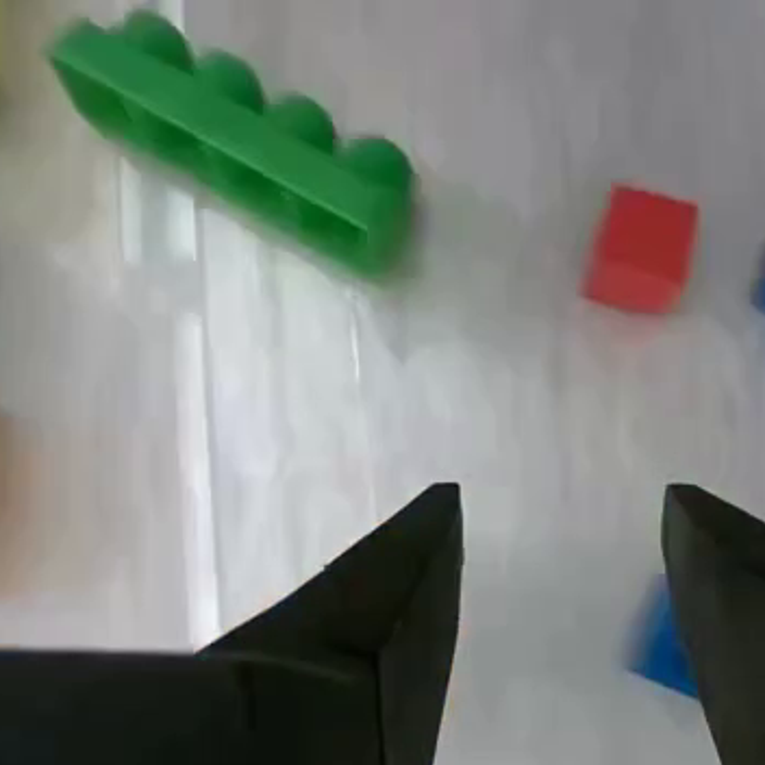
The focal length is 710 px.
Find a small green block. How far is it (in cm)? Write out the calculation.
Location: (174, 101)
Opposite edges: (206, 185), (260, 86)
Apparent size = √((260 − 206)² + (185 − 86)²) = 113 px
True size ≈ 3.9 cm
Distance = focal length × true size / apparent size = 710 × 3.9 / 113 = 24.5 cm
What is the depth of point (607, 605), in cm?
22.9
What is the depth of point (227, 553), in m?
0.228
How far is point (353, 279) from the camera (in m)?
0.253
